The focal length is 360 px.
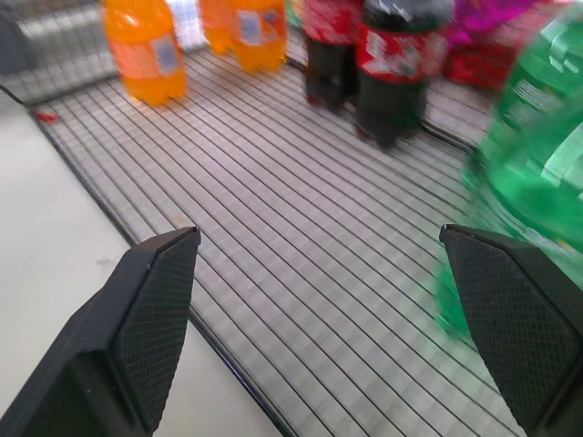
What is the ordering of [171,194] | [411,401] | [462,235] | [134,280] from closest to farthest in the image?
[134,280]
[462,235]
[411,401]
[171,194]

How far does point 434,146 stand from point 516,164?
8.04 inches

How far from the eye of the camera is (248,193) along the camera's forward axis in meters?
0.29

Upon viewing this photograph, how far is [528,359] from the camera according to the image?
6.7 cm

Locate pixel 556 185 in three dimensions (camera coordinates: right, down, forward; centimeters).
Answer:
(9.2, -1.1, 12.2)

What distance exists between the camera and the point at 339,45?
0.940ft

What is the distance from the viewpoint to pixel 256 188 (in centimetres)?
29.1

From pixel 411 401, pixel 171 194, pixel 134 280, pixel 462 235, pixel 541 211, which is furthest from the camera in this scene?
pixel 171 194

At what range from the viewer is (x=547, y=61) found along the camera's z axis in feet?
0.60

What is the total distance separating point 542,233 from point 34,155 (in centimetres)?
38.1

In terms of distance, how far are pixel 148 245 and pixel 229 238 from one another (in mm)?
180

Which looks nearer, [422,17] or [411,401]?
[411,401]

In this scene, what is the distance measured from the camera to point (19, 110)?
1.229 feet

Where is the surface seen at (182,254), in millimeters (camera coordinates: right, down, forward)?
(-25, 9, 86)

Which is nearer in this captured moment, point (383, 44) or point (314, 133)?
point (383, 44)

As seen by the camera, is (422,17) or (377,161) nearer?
(422,17)

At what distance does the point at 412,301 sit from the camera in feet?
0.73

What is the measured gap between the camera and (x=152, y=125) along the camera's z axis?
0.35 m

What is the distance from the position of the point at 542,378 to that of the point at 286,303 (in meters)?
0.17

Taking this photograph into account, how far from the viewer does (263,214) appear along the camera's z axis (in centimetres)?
27.2

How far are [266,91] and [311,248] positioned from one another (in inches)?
8.53

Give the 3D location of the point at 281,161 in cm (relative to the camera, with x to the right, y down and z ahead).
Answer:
(-0.4, -4.8, 31.3)

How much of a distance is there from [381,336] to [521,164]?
122 mm
